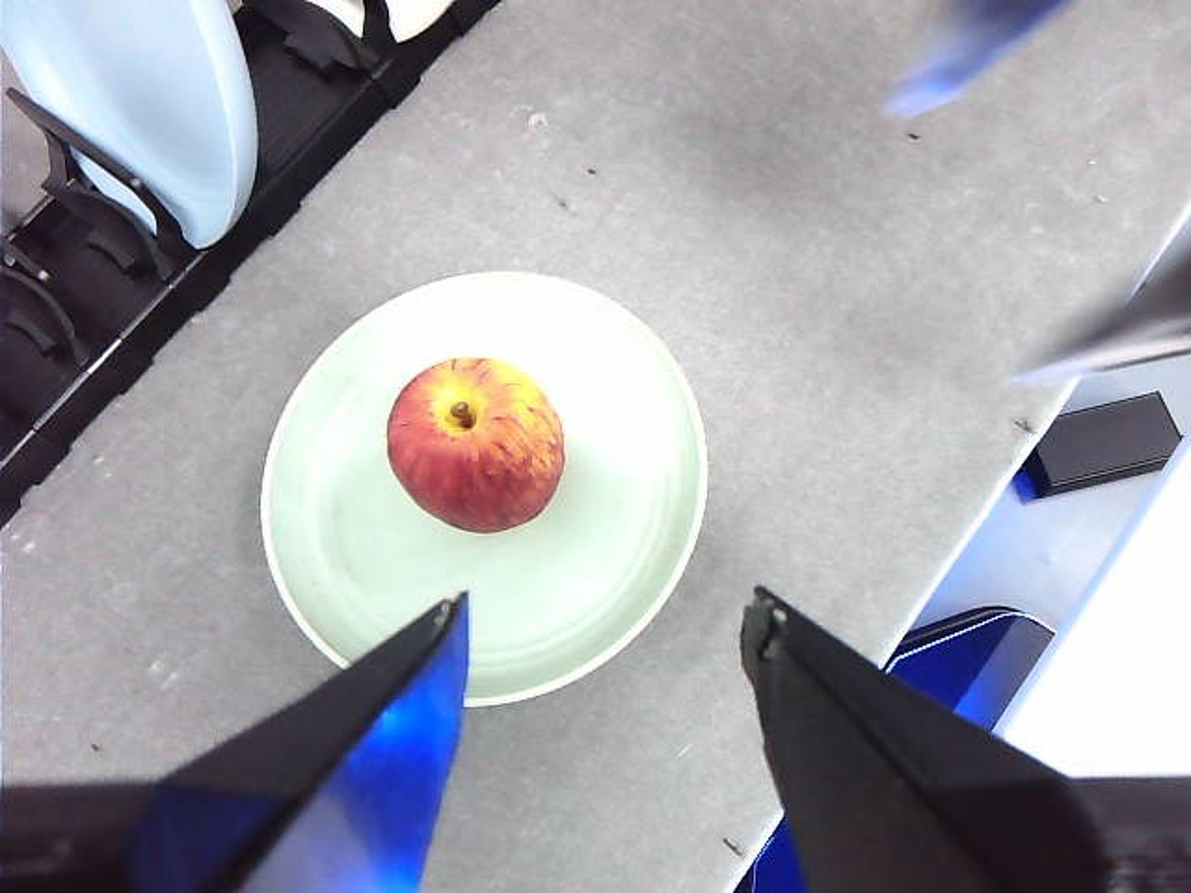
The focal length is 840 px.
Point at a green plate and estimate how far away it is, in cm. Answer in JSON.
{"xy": [596, 577], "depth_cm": 37.2}
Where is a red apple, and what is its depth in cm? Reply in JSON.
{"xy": [475, 441], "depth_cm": 30.3}
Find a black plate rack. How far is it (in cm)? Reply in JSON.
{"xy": [112, 337], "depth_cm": 42.9}
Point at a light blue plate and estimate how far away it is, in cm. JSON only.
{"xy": [138, 103], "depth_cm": 43.1}
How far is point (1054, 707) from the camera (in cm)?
33.7
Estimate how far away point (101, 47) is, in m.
0.42
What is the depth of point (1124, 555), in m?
0.36
